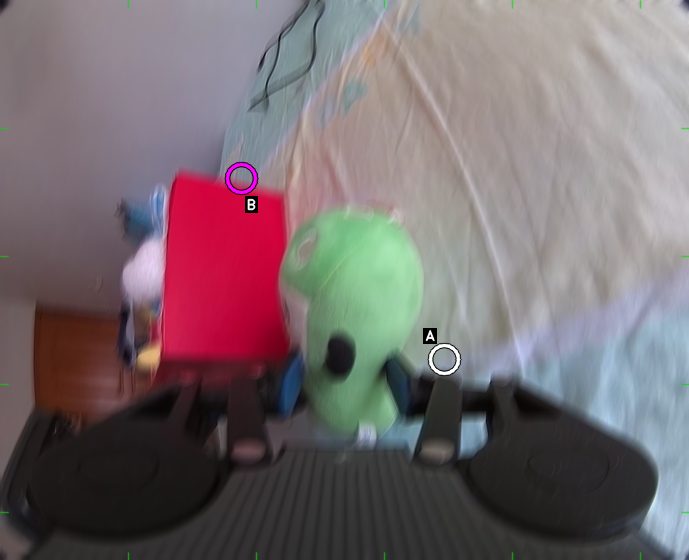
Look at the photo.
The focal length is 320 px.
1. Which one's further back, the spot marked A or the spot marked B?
The spot marked B
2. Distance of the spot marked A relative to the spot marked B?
480 mm
